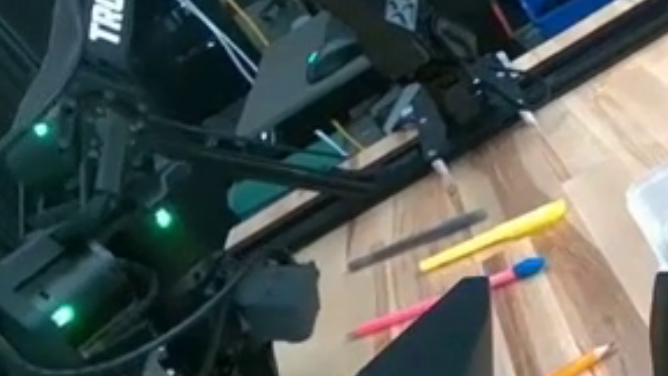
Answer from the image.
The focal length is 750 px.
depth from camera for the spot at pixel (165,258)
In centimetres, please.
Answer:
50
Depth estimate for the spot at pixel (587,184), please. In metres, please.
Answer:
0.59
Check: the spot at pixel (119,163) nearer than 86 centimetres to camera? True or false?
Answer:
true
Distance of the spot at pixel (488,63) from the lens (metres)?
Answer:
0.79
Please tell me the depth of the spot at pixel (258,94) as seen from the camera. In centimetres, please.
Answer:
131
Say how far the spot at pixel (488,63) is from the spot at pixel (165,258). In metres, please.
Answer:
0.44
